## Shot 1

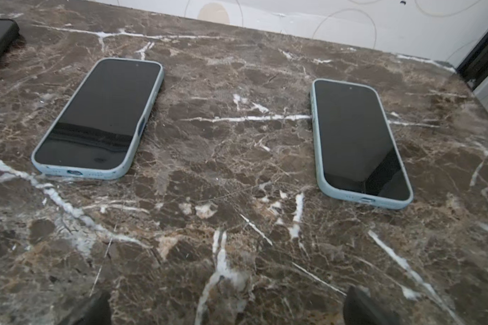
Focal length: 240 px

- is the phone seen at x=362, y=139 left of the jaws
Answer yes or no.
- No
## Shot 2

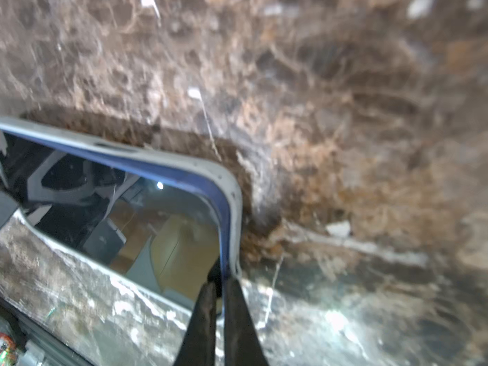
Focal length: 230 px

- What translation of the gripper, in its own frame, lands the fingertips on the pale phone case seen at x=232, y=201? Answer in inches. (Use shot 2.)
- You'd move 0.2 in right, 1.5 in up and 0.2 in forward.
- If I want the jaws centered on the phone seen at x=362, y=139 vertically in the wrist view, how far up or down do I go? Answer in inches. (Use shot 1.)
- Target offset 0.3 in up.
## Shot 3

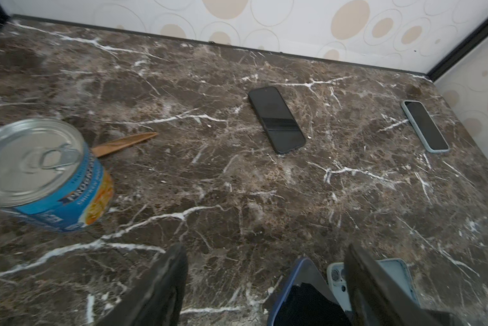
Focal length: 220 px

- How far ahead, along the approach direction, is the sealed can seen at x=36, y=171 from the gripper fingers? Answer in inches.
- Around 4.2 in forward.
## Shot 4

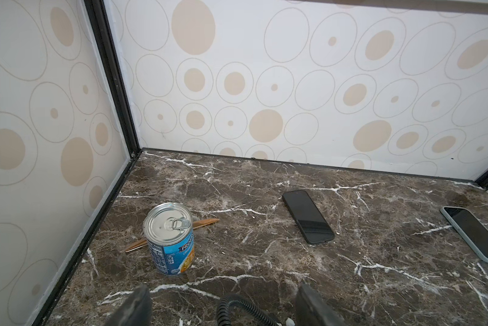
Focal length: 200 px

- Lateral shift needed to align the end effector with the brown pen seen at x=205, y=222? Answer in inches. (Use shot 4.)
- Estimate: 1.3 in left.
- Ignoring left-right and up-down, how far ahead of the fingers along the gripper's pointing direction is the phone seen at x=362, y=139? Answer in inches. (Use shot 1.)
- Looks like 5.8 in.
